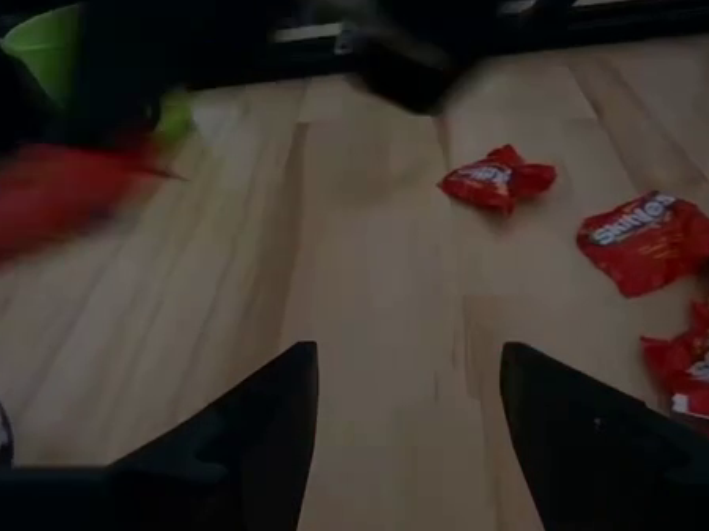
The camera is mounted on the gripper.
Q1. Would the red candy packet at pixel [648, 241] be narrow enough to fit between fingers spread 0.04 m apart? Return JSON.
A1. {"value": false}

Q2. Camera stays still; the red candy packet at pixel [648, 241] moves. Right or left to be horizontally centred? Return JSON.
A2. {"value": "left"}

